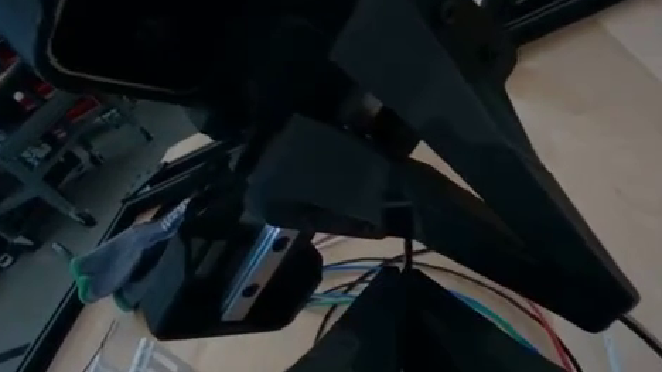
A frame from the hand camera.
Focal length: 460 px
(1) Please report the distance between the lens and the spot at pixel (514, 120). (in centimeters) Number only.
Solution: 10.2
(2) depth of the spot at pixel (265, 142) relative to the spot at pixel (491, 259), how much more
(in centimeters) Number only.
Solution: 2.5
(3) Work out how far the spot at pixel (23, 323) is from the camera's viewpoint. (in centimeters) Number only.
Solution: 259.5
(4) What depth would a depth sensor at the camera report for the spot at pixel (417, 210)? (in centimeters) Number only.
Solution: 10.3
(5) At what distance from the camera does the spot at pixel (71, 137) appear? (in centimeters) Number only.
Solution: 363.3
